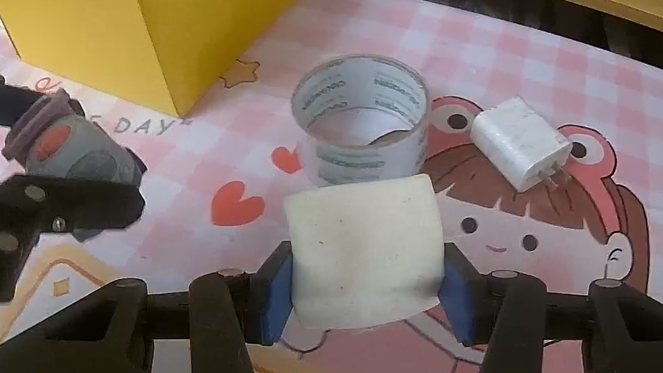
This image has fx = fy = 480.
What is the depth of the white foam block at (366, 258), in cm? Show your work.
Real size: about 4.3 cm
Edges: (356, 183), (375, 326)
Size in the image = sqrt((375 - 356)^2 + (326 - 183)^2) = 144 px
Depth = focal length * real size / size in the image = 480 * 4.3 / 144 = 14.3 cm
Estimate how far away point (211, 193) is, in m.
0.279
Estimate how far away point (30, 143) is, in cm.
14.5
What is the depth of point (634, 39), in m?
0.506
